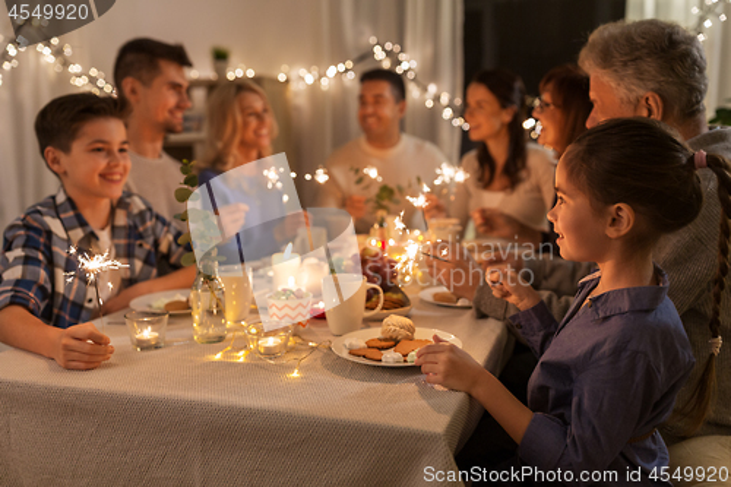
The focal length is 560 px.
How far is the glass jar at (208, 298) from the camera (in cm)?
125.3
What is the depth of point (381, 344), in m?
1.138
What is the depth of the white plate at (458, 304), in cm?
160.9
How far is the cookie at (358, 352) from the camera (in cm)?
109.7
